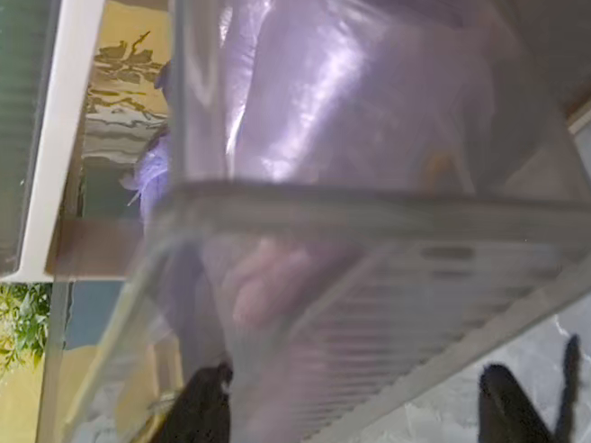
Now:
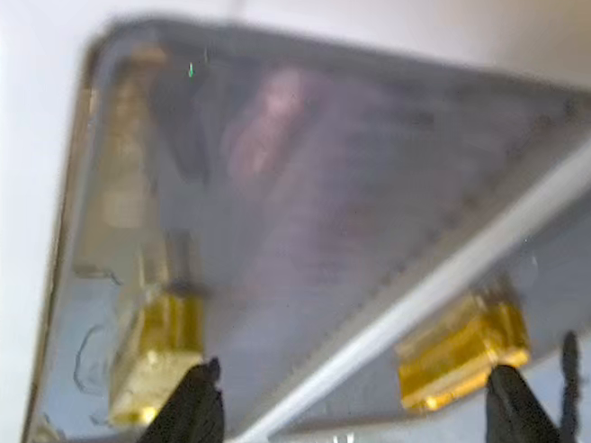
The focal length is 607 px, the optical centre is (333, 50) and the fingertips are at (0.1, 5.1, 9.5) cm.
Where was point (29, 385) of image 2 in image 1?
[67, 167]
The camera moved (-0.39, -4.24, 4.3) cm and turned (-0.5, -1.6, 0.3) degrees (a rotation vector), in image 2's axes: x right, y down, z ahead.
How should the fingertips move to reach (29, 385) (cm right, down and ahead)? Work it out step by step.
Match in image 1: (67, 167)
Lens distortion: small
Without the rotation = (67, 167) rotated by (0.5, 1.6, -0.3) degrees = (88, 162)
Disparity in y = 162 − 385 = -223 px
Pixels from centre = 162 − 50 = 112 px
Depth = (focal length × move down − pixels from centre × move ahead) / disparity = (607 × (-4.24) − 112 × 4.3) / (-223) = (-2573.68 − 481.6) / (-223) = -3055.28 / (-223) = 13.7 cm
Right of the camera ≈ -6.9 cm
Down from the camera ≈ 7.1 cm
From the fingertips = (right, down, depth) − fingertips = (-6.9, 7.1, 13.7) − (0.1, 5.1, 9.5) = (-7.0, 2.0, 4.2) cm
Between the fingers? no
